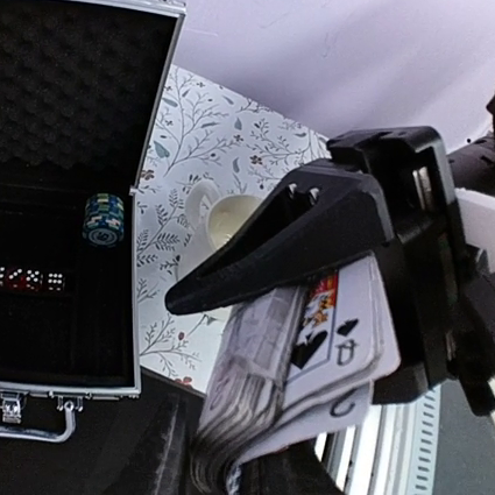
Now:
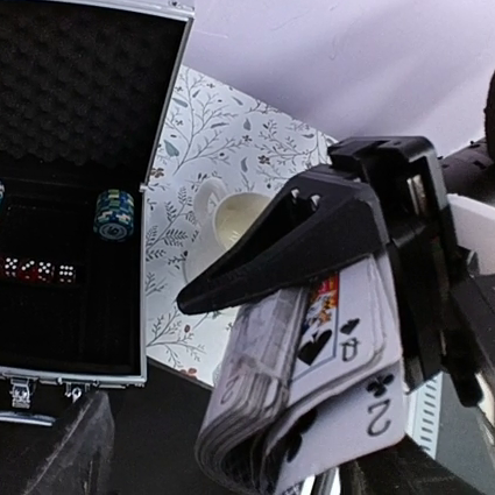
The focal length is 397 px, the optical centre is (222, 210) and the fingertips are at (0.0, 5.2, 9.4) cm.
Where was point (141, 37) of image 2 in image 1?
[130, 35]
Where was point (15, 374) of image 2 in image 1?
[5, 388]
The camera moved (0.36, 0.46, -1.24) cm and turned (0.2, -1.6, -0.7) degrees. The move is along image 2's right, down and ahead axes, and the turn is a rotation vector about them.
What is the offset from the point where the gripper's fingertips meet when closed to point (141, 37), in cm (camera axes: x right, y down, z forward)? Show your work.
Same point in image 1: (130, 35)
Lens distortion: too large to triangulate
Depth by eye ≈ 28.0 cm
Right of the camera ≈ -6.2 cm
Down from the camera ≈ -13.2 cm
From the fingertips = (right, down, depth) - fingertips = (-6.2, -13.2, 28.0) - (0.0, 5.2, 9.4) = (-6.2, -18.4, 18.6) cm
Between the fingers? no
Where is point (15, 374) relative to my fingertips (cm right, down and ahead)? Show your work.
Same point in image 1: (5, 388)
Lens distortion: too large to triangulate
Depth by eye ≈ 26.0 cm
Right of the camera ≈ -15.9 cm
Down from the camera ≈ 12.6 cm
From the fingertips = (right, down, depth) - fingertips = (-15.9, 12.6, 26.0) - (0.0, 5.2, 9.4) = (-15.9, 7.4, 16.6) cm
Between the fingers? no
